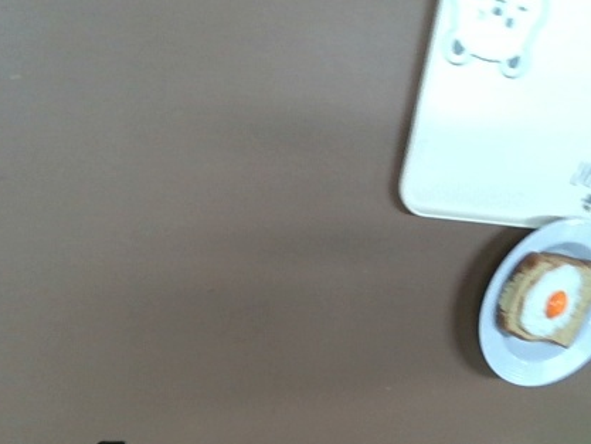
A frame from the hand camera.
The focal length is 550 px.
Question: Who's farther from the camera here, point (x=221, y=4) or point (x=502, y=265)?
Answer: Looks like point (x=502, y=265).

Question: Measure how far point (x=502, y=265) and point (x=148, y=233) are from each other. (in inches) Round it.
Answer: I get 15 inches.

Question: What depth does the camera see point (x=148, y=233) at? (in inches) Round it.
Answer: 20 inches from the camera.

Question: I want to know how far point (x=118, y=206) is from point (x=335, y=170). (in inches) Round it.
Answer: 8 inches

